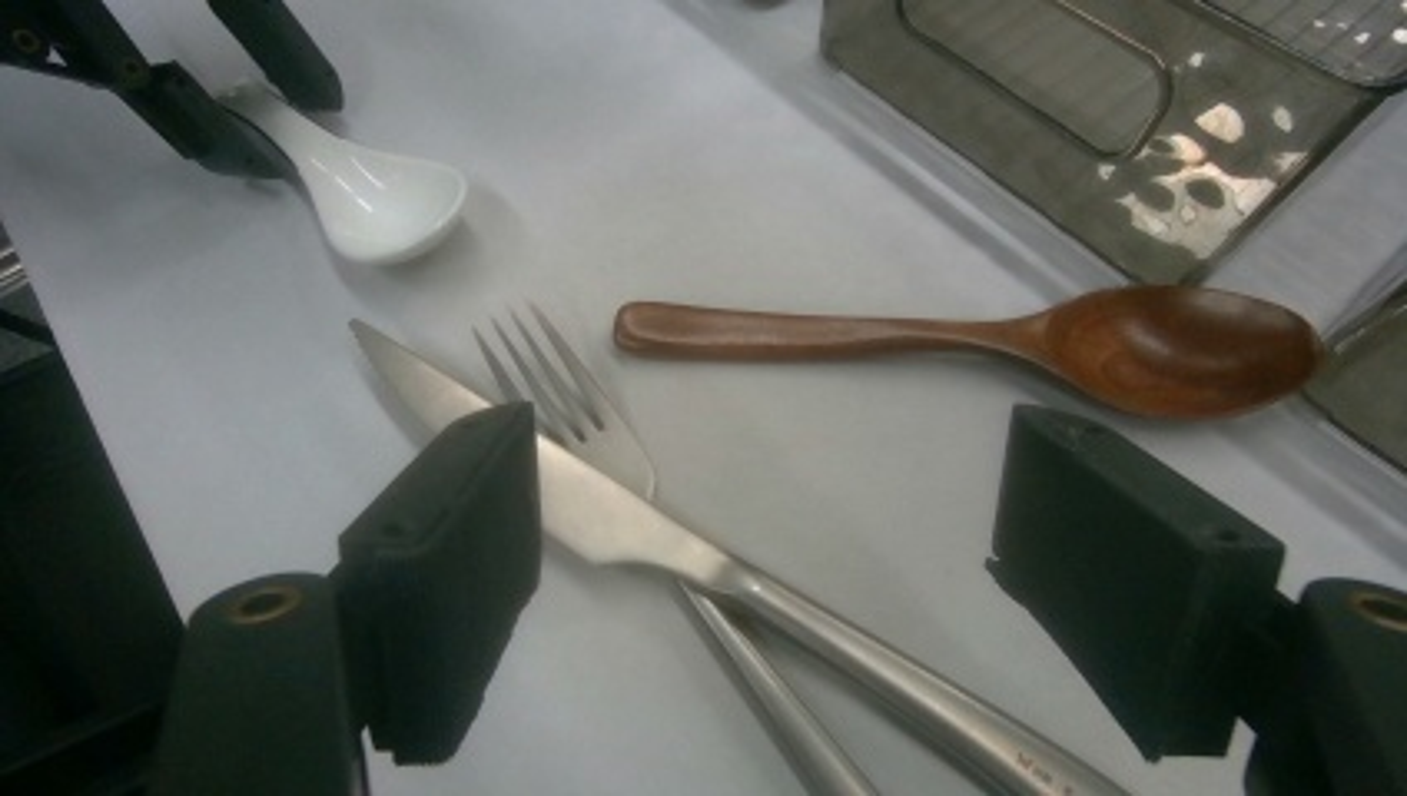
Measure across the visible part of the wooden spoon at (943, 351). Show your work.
Physical size ≈ 17.5 cm
Edge pixels: (635, 351), (1322, 351)
Apparent size = 1322 − 635 = 687 px
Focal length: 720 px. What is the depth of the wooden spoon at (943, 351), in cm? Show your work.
Depth = focal length × physical size / apparent size = 720 × 17.5 / 687 = 18.3 cm
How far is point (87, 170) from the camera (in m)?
0.250
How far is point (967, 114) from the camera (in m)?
0.221
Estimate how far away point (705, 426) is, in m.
0.198
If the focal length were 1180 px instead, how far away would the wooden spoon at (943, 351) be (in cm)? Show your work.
Depth = focal length × physical size / apparent size = 1180 × 17.5 / 687 = 30.1 cm
